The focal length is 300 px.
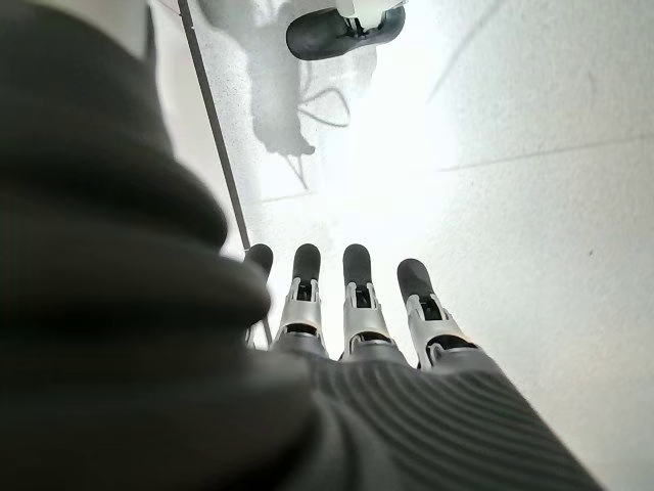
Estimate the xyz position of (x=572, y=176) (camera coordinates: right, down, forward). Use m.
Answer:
(0.425, -0.113, 0.474)

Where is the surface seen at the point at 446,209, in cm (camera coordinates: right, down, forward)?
(25.0, -6.9, 52.8)

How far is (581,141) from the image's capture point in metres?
0.455

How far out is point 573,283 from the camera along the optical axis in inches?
20.99

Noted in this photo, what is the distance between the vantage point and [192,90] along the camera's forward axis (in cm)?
47.1

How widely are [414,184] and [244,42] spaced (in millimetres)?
366

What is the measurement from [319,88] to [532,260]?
18.53 inches

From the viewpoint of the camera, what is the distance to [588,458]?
26.17 inches

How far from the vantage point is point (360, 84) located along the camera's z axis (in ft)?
1.594

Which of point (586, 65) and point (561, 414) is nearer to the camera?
point (586, 65)

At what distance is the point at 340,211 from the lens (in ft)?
1.855

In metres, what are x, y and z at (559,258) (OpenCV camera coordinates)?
(0.443, 0.016, 0.522)

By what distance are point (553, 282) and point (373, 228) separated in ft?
1.079

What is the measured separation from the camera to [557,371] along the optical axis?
0.600m

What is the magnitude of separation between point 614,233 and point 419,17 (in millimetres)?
466

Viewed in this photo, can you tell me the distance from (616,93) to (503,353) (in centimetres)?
47.2

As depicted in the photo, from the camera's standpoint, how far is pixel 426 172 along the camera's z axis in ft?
1.682

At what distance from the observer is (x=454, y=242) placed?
546 millimetres

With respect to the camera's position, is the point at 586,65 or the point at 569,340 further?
the point at 569,340

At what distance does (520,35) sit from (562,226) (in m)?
0.303
